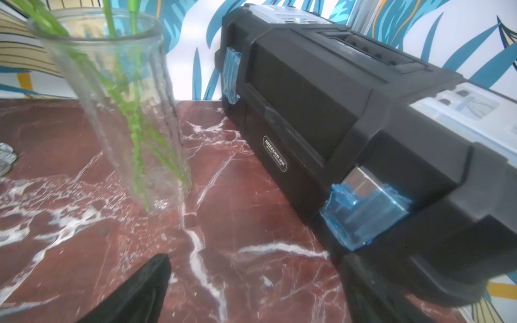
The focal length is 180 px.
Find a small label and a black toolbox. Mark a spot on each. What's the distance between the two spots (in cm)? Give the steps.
Small label: at (275, 154), depth ≈ 26.8 cm
Black toolbox: at (321, 92), depth ≈ 17.1 cm
Offset in the image plane ≈ 6.1 cm
Depth offset = 26.8 - 17.1 = 9.7 cm
Straight-line distance = √(offset in the image plane² + depth offset²) = √(6.1² + 9.7²) = 11.5 cm
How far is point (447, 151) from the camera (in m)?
0.118
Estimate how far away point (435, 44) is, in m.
0.284
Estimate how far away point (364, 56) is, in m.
0.209
